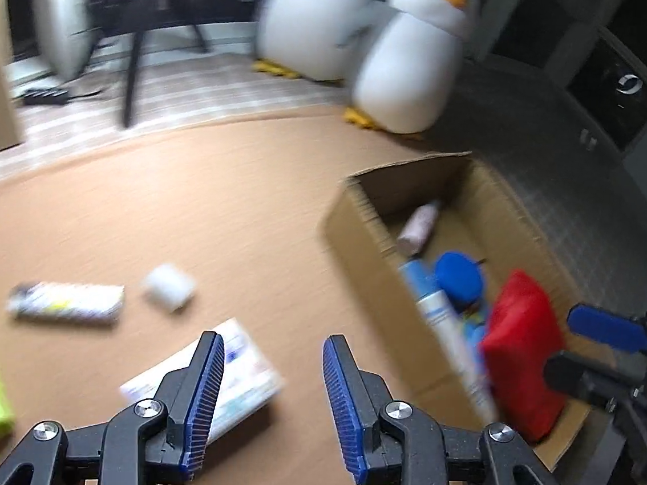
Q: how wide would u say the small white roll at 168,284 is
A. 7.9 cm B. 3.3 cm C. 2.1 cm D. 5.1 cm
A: B
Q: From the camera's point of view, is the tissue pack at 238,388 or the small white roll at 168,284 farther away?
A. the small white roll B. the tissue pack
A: A
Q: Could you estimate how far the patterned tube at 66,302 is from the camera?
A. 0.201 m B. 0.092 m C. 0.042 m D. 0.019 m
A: A
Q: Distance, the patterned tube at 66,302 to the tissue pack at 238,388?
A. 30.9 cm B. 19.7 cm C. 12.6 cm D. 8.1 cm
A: C
